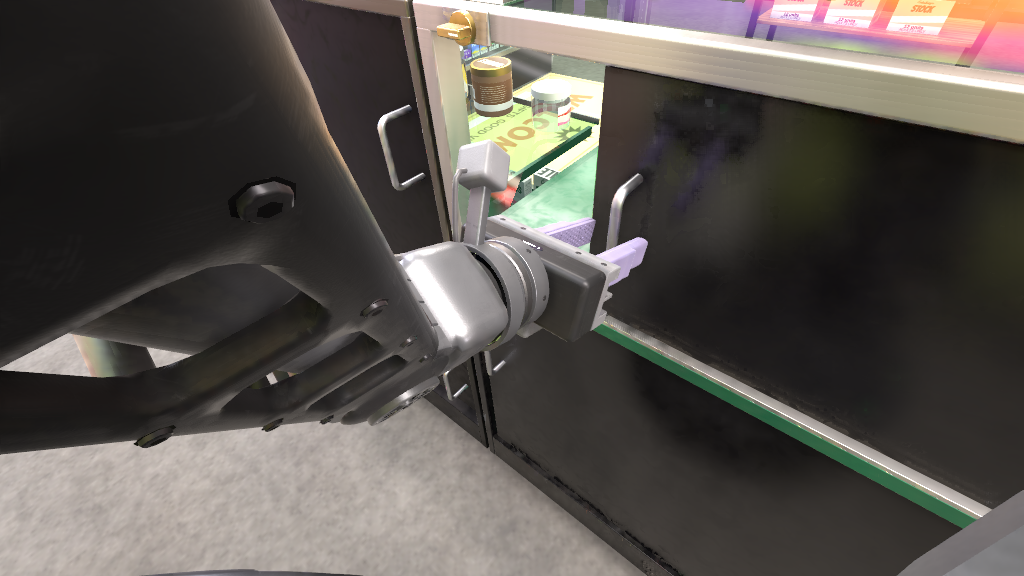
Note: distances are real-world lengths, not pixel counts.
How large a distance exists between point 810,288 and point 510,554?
0.85m

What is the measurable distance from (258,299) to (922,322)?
0.42 meters

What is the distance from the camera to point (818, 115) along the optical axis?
0.973 feet

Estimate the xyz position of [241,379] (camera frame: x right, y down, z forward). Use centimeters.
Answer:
(-4.7, 1.6, 7.8)

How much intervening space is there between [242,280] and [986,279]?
1.338 feet

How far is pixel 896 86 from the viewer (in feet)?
0.84

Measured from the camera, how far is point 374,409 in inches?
7.86

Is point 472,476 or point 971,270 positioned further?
point 472,476

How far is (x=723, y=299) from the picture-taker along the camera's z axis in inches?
16.78

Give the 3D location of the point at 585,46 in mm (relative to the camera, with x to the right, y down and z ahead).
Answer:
(60, -196, 365)

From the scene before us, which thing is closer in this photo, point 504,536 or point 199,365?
point 199,365

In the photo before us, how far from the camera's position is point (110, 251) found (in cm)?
3.5

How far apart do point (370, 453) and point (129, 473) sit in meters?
0.60

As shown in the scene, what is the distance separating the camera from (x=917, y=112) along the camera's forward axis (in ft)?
0.84

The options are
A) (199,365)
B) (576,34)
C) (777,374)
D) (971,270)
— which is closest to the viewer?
(199,365)

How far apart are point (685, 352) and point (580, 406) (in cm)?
26.3

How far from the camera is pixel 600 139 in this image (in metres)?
0.42

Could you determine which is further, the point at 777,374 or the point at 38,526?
the point at 38,526

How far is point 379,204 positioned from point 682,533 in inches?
30.02

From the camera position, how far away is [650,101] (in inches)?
14.38

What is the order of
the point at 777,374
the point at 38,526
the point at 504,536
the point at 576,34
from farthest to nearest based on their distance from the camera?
the point at 38,526 > the point at 504,536 > the point at 777,374 > the point at 576,34

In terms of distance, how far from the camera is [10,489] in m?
1.11

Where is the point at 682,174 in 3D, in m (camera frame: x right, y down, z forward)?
(0.145, -0.097, 0.383)
